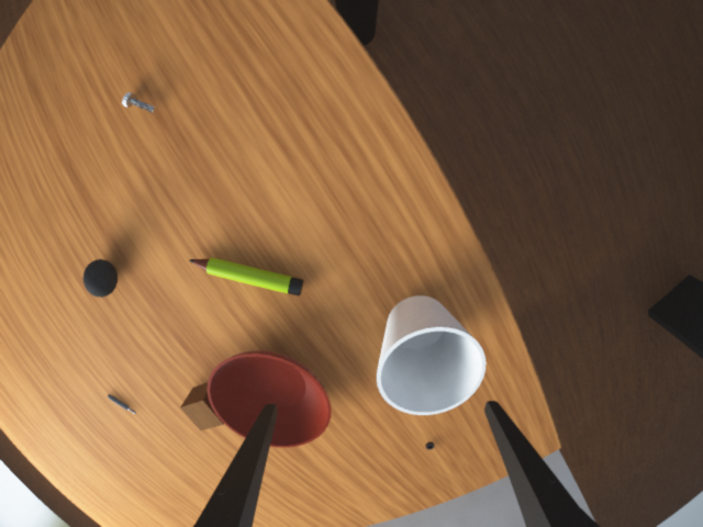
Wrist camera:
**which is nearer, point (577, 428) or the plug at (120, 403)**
The plug at (120, 403).

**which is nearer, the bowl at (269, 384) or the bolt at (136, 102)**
The bolt.

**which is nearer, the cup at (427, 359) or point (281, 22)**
Point (281, 22).

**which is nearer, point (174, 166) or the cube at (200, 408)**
Point (174, 166).

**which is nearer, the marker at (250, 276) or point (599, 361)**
The marker at (250, 276).

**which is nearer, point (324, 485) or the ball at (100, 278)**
The ball at (100, 278).

